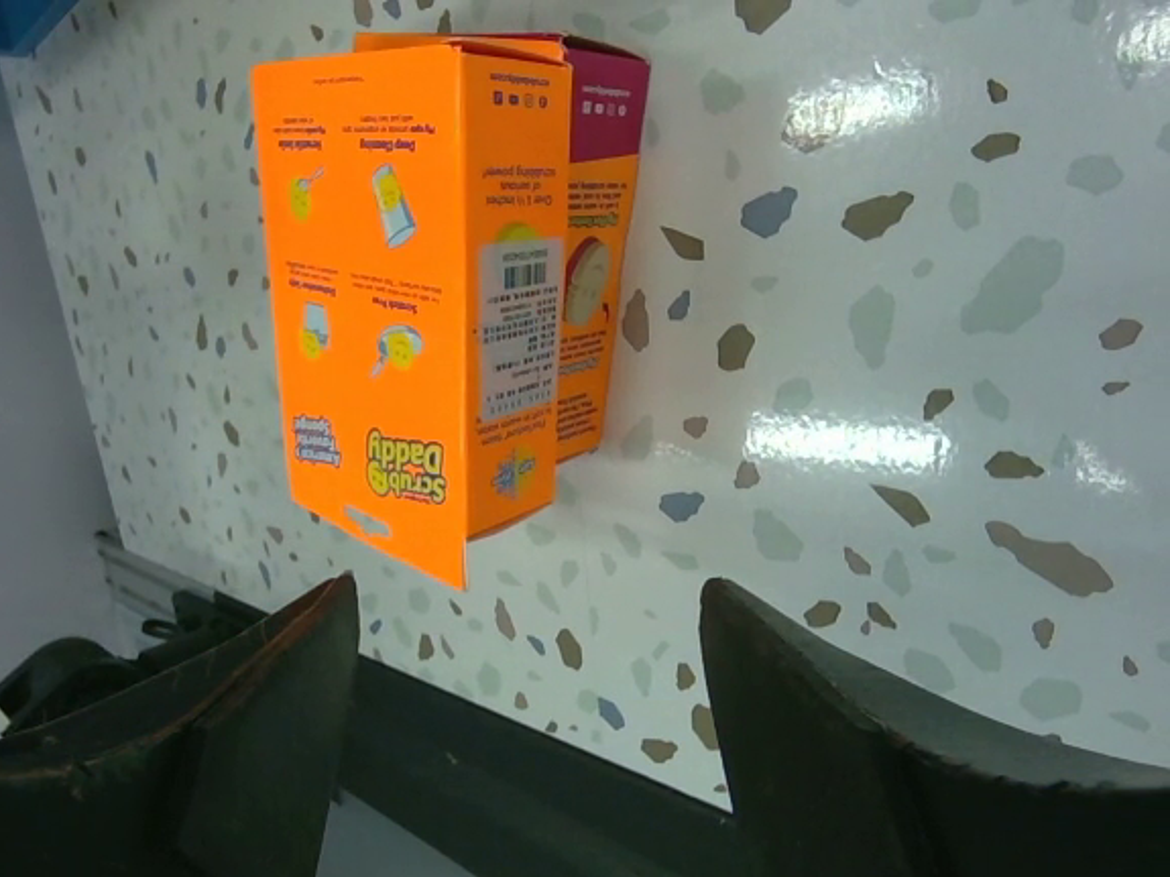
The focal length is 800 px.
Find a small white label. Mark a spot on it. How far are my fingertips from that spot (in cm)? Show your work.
Where the fingertips would meet: at (527, 597), depth: about 14.9 cm
Small white label: at (521, 273), depth: about 22.6 cm
Ahead = object depth - fingertip depth = 22.6 - 14.9 = 7.7 cm
Right of the fingertips: about -0.2 cm
Down from the fingertips: about -8.2 cm
Distance = sqrt(ahead^2 + right^2 + down^2) = sqrt(7.7^2 + (-0.2)^2 + (-8.2)^2) = 11.3 cm
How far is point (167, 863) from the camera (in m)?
0.072
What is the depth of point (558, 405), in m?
0.277
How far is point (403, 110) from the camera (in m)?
0.208
